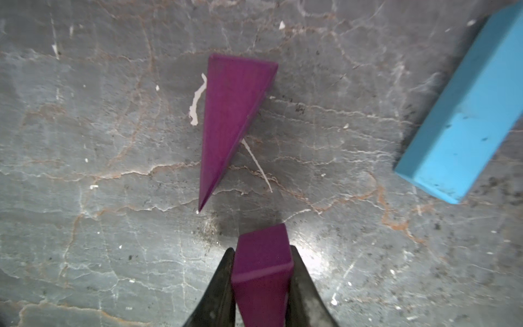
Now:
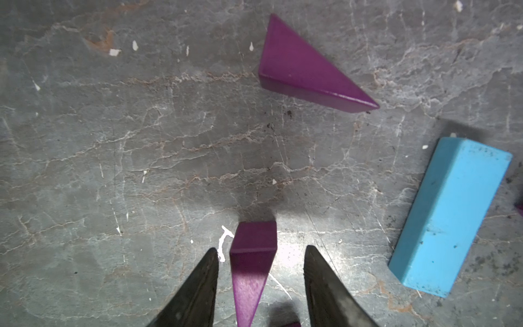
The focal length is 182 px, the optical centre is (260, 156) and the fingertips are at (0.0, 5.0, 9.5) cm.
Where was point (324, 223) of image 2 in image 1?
[332, 97]
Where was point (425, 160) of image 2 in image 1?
[467, 40]
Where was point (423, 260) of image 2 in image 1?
[445, 151]
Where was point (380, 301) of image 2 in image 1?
[375, 212]
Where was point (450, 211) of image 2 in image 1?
[490, 91]
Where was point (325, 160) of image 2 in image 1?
[352, 12]
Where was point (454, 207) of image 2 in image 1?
[496, 86]
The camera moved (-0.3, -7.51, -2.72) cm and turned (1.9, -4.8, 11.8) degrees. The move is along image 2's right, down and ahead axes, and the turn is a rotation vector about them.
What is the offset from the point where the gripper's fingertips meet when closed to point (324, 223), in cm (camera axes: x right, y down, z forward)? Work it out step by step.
In image 1: (332, 97)
Lens distortion: small
Corrected for the turn = (332, 97) rotated by (-1.9, 4.8, -11.8) degrees = (336, 86)
Parallax in y = 86 - 223 = -137 px
Pixels from centre = 86 - 156 = -70 px
Depth = (focal length * move down - pixels from centre * move ahead) / parallax = (182 * (-7.51) - (-70) * (-2.72)) / (-137) = (-1366.82 - 190.4) / (-137) = -1557.22 / (-137) = 11.4 cm
Right of the camera ≈ 4.0 cm
Down from the camera ≈ 3.9 cm
From the fingertips = (right, down, depth) - fingertips = (4.0, 3.9, 11.4) - (0.0, 5.0, 9.5) = (4.0, -1.1, 1.9) cm
Would the fingertips close on that exact spot? no
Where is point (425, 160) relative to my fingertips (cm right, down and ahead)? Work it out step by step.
In image 1: (467, 40)
Lens distortion: small
Corrected for the turn = (467, 40) rotated by (-1.9, 4.8, -11.8) degrees = (468, -7)
Parallax in y = -7 - 160 = -167 px
Pixels from centre = -7 - 156 = -163 px
Depth = (focal length * move down - pixels from centre * move ahead) / parallax = (182 * (-7.51) - (-163) * (-2.72)) / (-167) = (-1366.82 - 443.36) / (-167) = -1810.18 / (-167) = 10.8 cm
Right of the camera = (x - centre x) * depth / focal length = (425 - 260) * 10.8 / 182 = 9.8 cm
Down from the camera = (y - centre y) * depth / focal length = (160 - 156) * 10.8 / 182 = 0.2 cm
From the fingertips = (right, down, depth) - fingertips = (9.8, 0.2, 10.8) - (0.0, 5.0, 9.5) = (9.8, -4.8, 1.3) cm
Would the fingertips close on that exact spot? no
